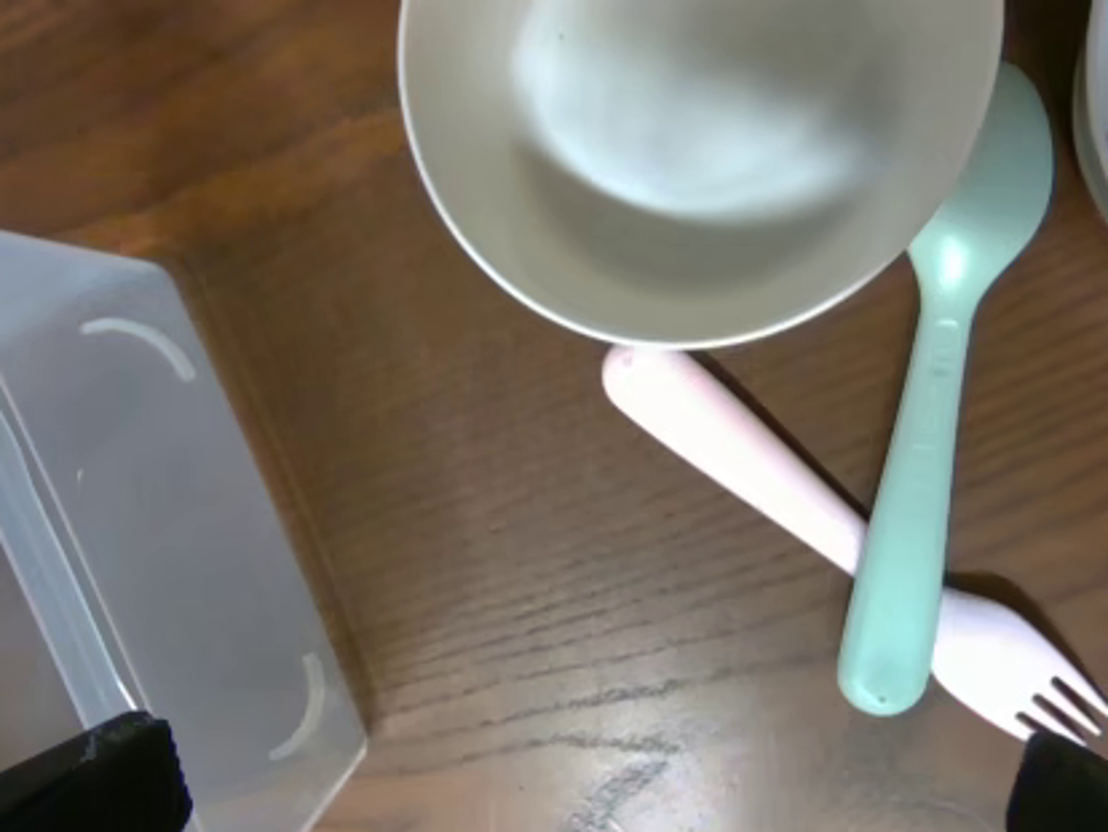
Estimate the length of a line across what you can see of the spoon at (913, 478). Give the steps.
Actual size ≈ 15.7 cm
Opposite edges: (856, 707), (1017, 71)
Size in pixels = sqrt((1017 - 856)^2 + (707 - 71)^2) = 656 px
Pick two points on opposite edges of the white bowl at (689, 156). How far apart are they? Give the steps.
Actual size ≈ 11.2 cm
Opposite edges: (421, 173), (956, 173)
Size in pixels = 956 - 421 = 535 px
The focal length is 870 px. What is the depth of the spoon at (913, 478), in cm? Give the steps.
Depth = focal length * actual size / size in pixels = 870 * 15.7 / 656 = 20.8 cm
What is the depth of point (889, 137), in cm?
20.7
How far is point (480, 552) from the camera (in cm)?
24.6
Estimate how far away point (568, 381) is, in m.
0.234
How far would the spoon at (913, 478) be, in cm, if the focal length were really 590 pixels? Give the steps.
Depth = focal length * actual size / size in pixels = 590 * 15.7 / 656 = 14.1 cm
